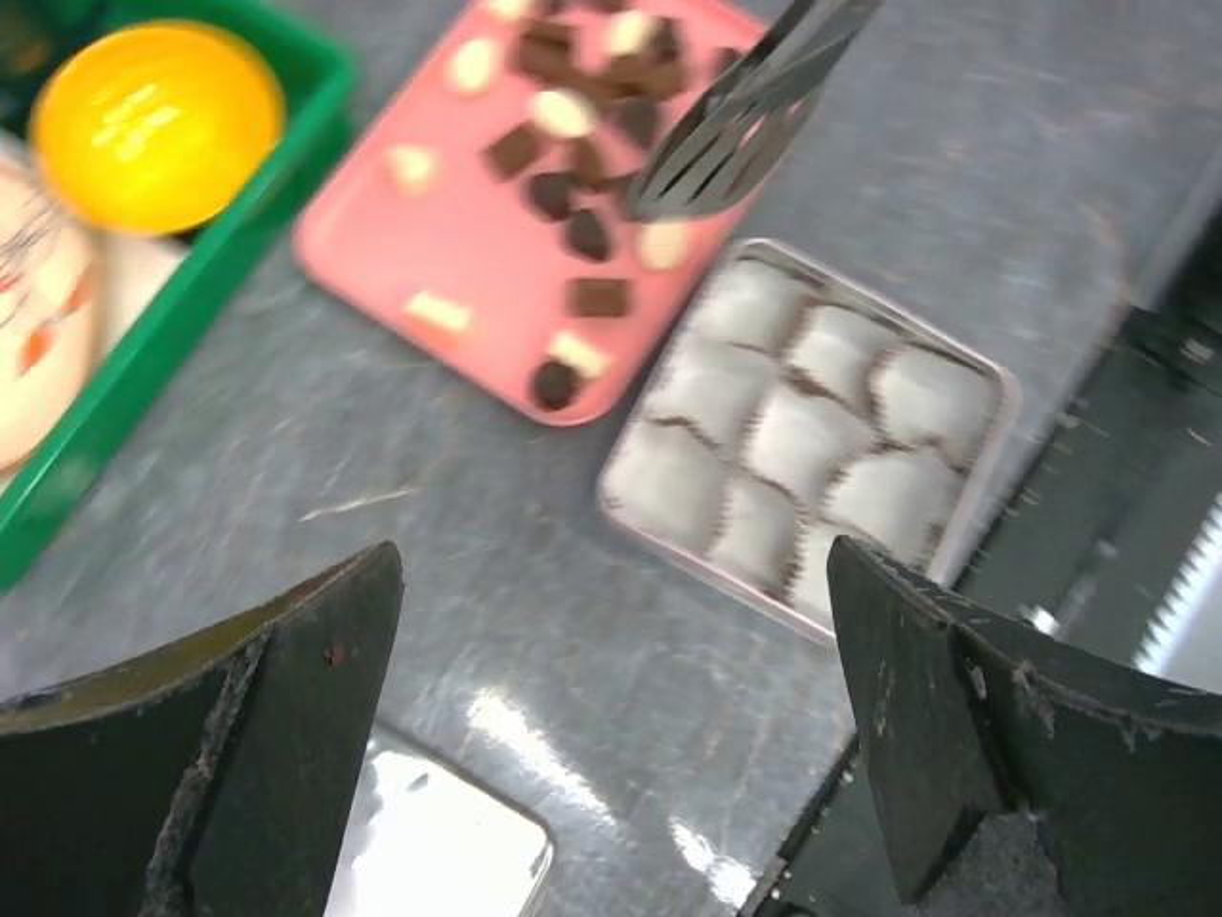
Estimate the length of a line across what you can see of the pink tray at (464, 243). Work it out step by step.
True span ≈ 22.3 cm
Opposite edges: (374, 123), (654, 343)
Span in the image = √((654 − 374)² + (343 − 123)²) = 356 px
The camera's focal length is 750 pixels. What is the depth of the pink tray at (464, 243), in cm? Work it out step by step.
Distance from the camera = focal length × true span ÷ span in the image = 750 × 22.3 ÷ 356 = 47.0 cm
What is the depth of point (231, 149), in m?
0.437
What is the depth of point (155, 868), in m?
0.071
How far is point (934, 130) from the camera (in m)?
0.506
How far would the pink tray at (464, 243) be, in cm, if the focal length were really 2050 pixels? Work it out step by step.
Distance from the camera = focal length × true span ÷ span in the image = 2050 × 22.3 ÷ 356 = 128.4 cm
